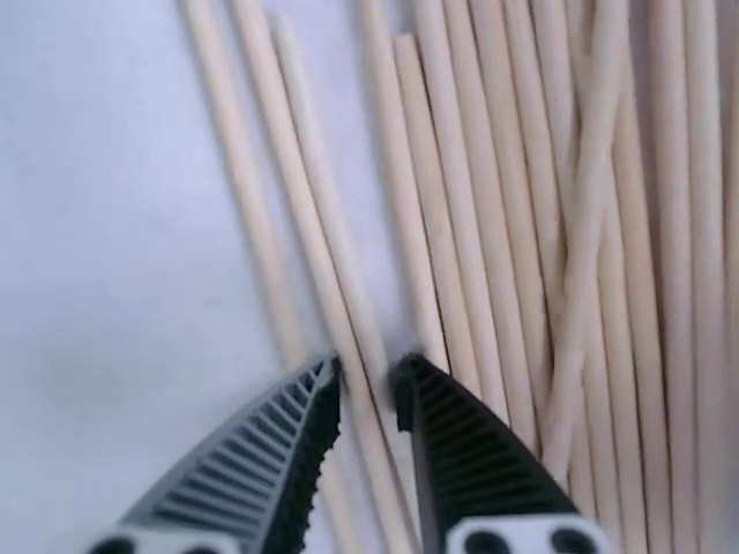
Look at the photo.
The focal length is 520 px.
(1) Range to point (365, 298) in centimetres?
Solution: It's about 12.7 centimetres away.
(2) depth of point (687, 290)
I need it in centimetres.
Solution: Point (687, 290) sits about 12.1 centimetres away.
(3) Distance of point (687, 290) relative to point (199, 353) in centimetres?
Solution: It's about 11.8 centimetres.
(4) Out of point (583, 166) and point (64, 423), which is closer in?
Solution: point (583, 166)
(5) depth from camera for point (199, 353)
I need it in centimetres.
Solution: Somewhere near 13.2 centimetres.
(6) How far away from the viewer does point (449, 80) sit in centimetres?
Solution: Close to 11.3 centimetres.
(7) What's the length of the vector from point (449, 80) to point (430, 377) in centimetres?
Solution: ~6.5 centimetres
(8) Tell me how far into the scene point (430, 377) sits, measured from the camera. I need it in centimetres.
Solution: Approximately 11.6 centimetres.
